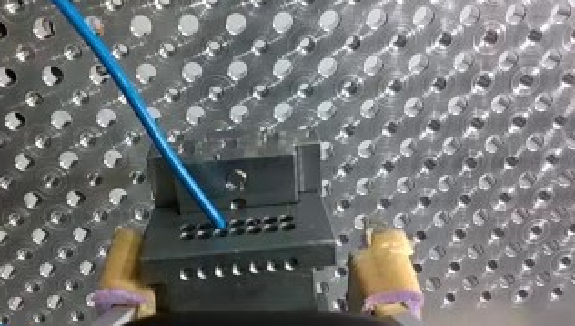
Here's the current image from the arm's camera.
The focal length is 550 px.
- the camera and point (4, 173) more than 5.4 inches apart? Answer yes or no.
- yes
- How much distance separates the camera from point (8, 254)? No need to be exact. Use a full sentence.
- Relative to the camera, point (8, 254) sits at a depth of 10 inches.
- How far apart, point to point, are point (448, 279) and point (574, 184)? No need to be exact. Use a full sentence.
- The direct distance between point (448, 279) and point (574, 184) works out to 3 inches.
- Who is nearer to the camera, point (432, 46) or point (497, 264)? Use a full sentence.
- In the depth comparison of point (432, 46) and point (497, 264), the closer one is point (432, 46).
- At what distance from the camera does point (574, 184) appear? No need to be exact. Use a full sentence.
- The camera is separated from point (574, 184) by 11 inches.
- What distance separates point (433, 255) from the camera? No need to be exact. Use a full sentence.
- Along the camera's viewing axis, point (433, 255) is 12 inches out.
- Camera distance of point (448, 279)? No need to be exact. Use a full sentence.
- Point (448, 279) is at a depth of 12 inches.
